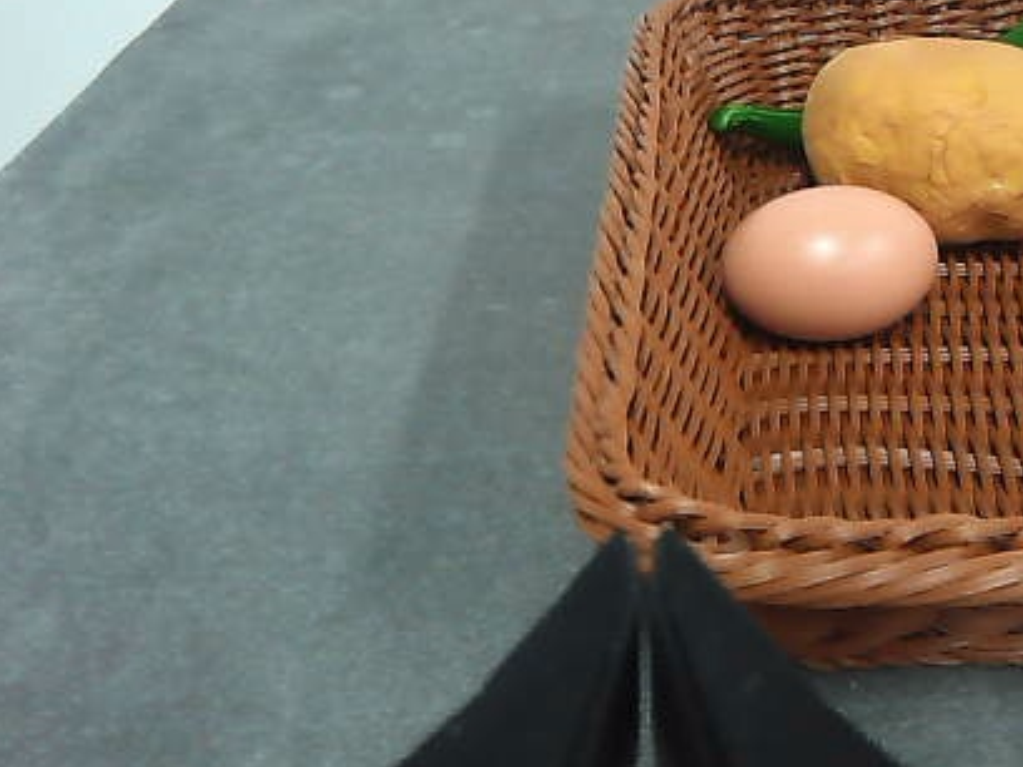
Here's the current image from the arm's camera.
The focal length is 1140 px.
Input: Quick one: the pale pink egg-shaped fruit @ (823,264) wider than 100 millimetres? Yes or no?
Output: No
Input: hey, quick one: which side does the pale pink egg-shaped fruit @ (823,264) need to scoot toward to be centred horizontally in the picture?
Output: Left
